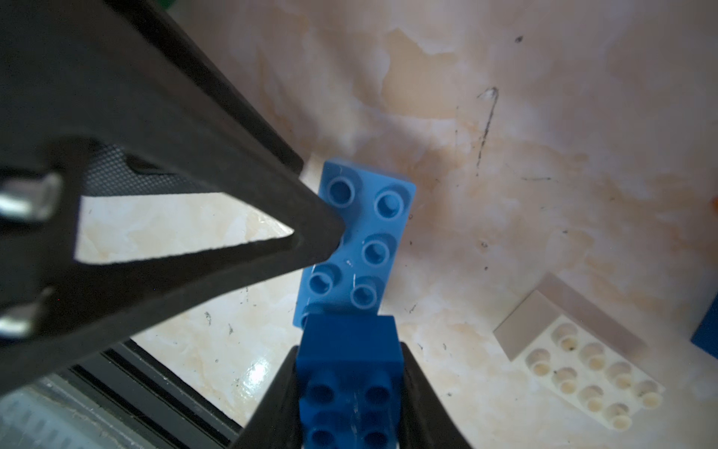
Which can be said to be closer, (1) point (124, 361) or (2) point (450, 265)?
(2) point (450, 265)

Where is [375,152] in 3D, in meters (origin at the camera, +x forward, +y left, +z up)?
(0.118, -0.011, 0.029)

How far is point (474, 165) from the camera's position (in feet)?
0.379

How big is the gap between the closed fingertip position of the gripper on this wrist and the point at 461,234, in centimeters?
7.5

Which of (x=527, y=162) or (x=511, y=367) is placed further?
(x=511, y=367)

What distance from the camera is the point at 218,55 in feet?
0.370

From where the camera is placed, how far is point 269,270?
0.250 ft

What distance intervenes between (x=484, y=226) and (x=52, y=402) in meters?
0.299

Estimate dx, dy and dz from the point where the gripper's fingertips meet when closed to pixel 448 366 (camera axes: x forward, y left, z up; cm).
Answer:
(4.9, -5.5, -2.8)

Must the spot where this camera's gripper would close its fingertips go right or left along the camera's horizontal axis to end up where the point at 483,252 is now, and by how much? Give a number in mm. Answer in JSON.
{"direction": "right", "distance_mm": 65}

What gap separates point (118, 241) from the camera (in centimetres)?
14.1

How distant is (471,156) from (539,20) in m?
0.054

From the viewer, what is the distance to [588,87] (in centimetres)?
10.4

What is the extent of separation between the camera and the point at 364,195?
87mm

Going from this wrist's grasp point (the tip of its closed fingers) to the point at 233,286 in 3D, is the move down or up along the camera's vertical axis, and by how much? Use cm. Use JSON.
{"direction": "up", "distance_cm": 3.3}

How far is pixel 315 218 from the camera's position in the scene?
0.075m

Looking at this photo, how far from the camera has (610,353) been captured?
11.3 cm

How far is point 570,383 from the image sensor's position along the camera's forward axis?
11.7 centimetres

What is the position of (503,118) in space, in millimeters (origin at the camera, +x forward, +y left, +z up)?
(110, -67, 41)

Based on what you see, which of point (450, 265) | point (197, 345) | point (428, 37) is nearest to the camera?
point (428, 37)

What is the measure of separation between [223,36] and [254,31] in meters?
0.014

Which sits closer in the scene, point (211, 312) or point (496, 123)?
point (496, 123)

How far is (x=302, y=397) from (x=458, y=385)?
0.114m

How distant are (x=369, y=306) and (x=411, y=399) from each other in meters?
0.030

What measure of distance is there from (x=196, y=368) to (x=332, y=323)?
129 millimetres

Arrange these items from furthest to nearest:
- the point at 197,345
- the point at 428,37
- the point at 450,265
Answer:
the point at 197,345 → the point at 450,265 → the point at 428,37

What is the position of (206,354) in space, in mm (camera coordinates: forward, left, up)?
(156, 89, -78)
